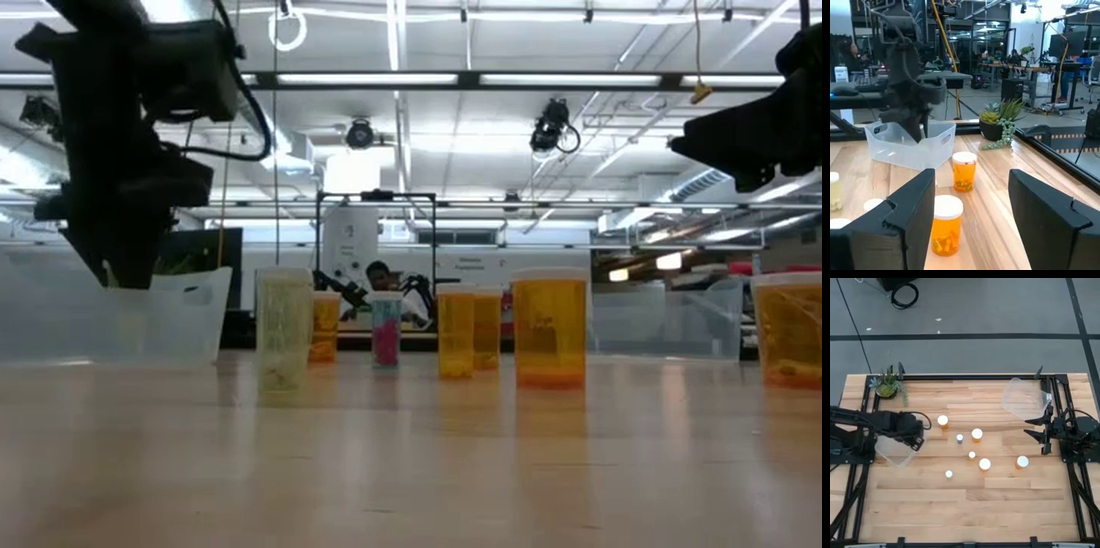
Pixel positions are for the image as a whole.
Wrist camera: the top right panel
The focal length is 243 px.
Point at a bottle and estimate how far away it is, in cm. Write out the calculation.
Position in the image: (947, 223)
Endpoints: (943, 256), (950, 195)
Span in pixels = √((950 - 943)² + (256 - 195)²) = 61 px
True span ≈ 7.7 cm
Depth = focal length · true span / span in pixels = 243 · 7.7 / 61 = 30.7 cm
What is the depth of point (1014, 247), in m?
0.33
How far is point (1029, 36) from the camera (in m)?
4.86
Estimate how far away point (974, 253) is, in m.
0.32
